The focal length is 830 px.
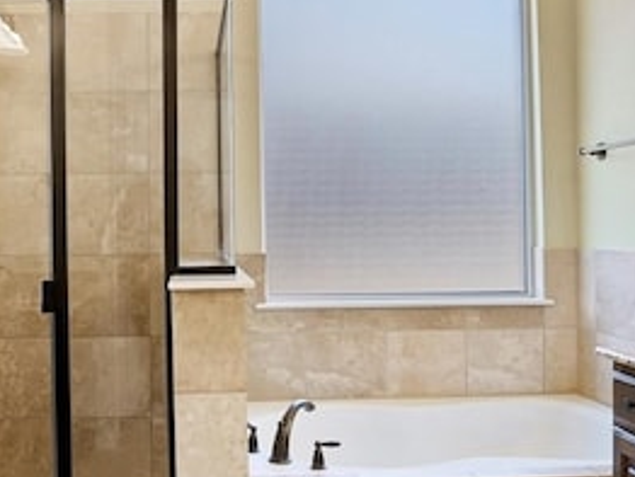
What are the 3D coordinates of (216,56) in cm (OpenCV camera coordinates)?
(-34, -61, 274)

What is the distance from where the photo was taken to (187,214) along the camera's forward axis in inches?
103

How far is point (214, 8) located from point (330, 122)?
1.04 meters

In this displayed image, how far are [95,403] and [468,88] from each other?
2.09 metres

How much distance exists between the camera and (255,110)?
11.4 ft

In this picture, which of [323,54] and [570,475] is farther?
[323,54]

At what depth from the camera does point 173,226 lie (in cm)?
257

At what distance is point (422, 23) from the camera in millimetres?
3650

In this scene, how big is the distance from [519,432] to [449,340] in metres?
0.44

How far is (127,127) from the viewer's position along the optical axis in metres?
2.56

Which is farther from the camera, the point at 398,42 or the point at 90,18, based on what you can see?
the point at 398,42

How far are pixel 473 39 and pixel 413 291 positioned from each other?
1113 millimetres

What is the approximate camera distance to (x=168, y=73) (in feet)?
8.39

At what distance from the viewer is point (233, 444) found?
91.5 inches

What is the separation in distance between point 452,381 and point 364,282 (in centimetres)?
54

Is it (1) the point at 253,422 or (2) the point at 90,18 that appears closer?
(2) the point at 90,18

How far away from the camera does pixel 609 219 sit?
11.5ft

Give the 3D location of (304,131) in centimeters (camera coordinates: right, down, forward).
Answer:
(-7, -45, 353)

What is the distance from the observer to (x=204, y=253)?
8.65 feet

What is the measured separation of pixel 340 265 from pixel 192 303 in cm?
136

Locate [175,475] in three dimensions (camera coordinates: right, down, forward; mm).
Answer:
(-414, 684, 2368)
